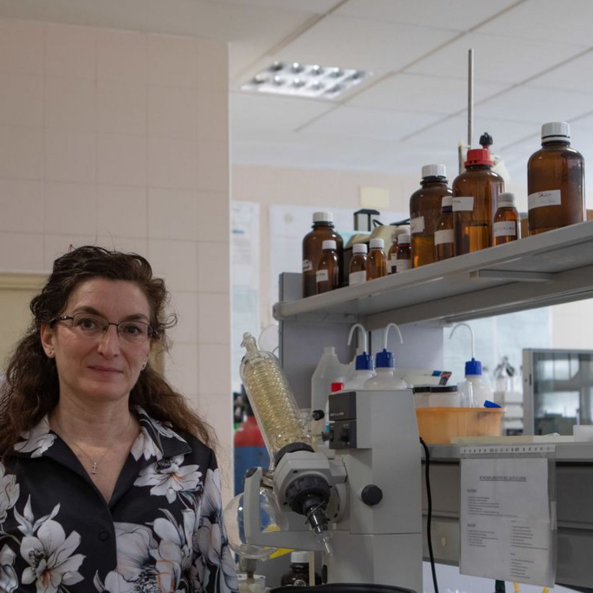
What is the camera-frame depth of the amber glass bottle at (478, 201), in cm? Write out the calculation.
Edges: (478, 147), (478, 251)
True span across the view ≈ 19.9 cm
Span in the image = 251 - 147 = 104 px
Focal length ≈ 1000 px
Depth = focal length × true span / span in the image = 1000 × 19.9 / 104 = 191.3 cm
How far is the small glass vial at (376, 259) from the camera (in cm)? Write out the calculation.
Edges: (376, 237), (376, 278)
True span across the view ≈ 9.4 cm
Span in the image = 278 - 237 = 41 px
Depth = focal length × true span / span in the image = 1000 × 9.4 / 41 = 229.3 cm
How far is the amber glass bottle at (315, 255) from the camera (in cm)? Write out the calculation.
Edges: (317, 211), (316, 292)
True span across the view ≈ 20.5 cm
Span in the image = √((317 - 316)² + (292 - 211)²) = 81 px
Depth = focal length × true span / span in the image = 1000 × 20.5 / 81 = 253.1 cm
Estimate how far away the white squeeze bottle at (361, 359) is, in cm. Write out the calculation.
Edges: (359, 323), (354, 389)
True span across the view ≈ 14.2 cm
Span in the image = √((359 - 354)² + (389 - 323)²) = 66 px
Depth = focal length × true span / span in the image = 1000 × 14.2 / 66 = 215.2 cm
